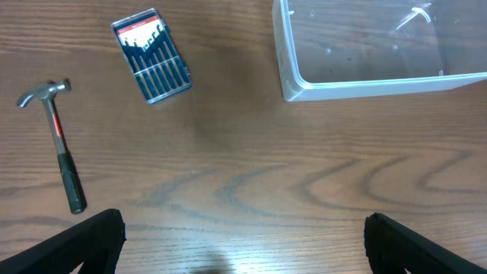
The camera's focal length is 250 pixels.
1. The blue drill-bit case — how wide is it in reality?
approximately 7.1 cm
